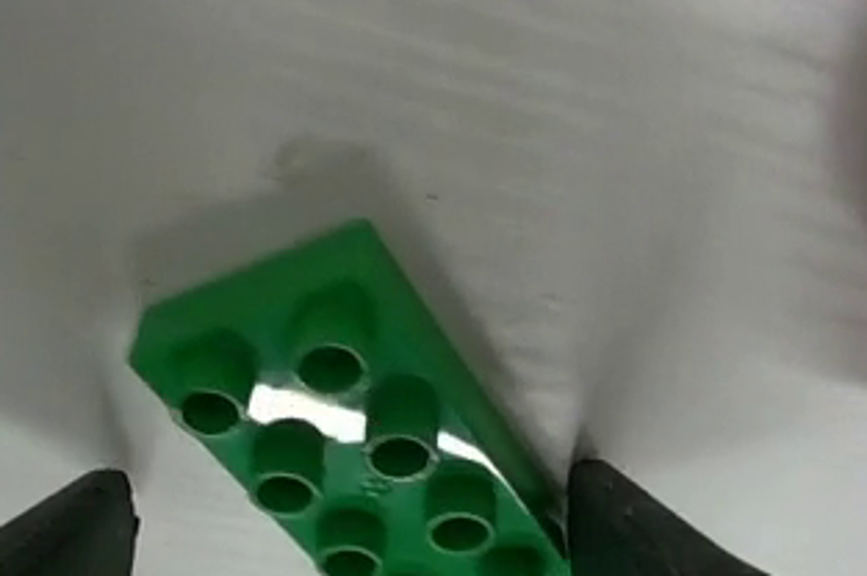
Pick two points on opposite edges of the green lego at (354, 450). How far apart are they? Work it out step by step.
True size ≈ 3.2 cm
Edge pixels: (268, 511), (470, 369)
Apparent size = √((470 - 268)² + (511 - 369)²) = 247 px
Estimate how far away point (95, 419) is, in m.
0.149
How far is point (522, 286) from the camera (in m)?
0.129
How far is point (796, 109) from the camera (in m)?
0.111
